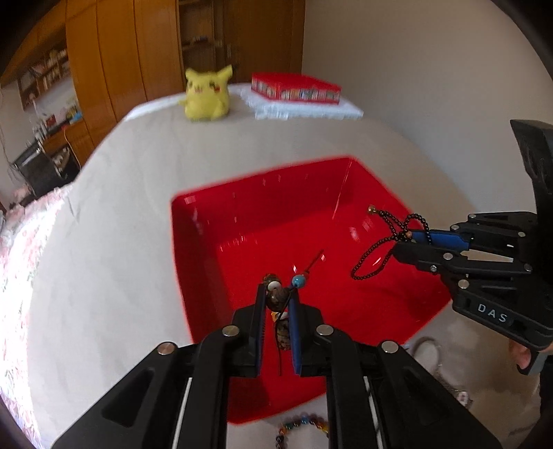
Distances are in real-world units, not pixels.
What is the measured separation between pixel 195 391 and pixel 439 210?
1.430 ft

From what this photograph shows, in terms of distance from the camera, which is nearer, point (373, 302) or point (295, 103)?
point (373, 302)

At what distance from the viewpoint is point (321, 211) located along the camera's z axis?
0.969ft

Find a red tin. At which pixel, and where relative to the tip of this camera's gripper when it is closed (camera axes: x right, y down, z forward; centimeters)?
[294, 88], offset (5.2, -46.1, 37.8)

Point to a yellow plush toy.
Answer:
(206,93)

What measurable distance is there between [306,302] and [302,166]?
163 mm

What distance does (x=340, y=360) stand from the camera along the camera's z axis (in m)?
0.061

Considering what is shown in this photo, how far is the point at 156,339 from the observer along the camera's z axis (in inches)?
6.95

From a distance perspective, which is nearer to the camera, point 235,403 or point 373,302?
point 235,403

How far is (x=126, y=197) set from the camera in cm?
30.7

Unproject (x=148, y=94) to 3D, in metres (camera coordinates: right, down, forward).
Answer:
(-1.154, -1.265, 1.328)

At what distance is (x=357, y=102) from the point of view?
53.55 inches

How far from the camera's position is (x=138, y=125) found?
53.9cm

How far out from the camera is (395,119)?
3.461 feet

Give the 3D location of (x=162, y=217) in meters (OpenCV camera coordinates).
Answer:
(-0.168, -0.026, 0.279)

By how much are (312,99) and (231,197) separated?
0.511m

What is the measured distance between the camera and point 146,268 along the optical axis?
227 mm

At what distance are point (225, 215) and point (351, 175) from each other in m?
0.185

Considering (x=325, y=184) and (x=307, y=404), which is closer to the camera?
(x=307, y=404)

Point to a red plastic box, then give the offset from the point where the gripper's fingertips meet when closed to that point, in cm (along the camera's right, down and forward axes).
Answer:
(242, 214), offset (-4.3, -6.1, 13.7)

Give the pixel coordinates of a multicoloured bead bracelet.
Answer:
(301, 427)

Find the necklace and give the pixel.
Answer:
(377, 256)
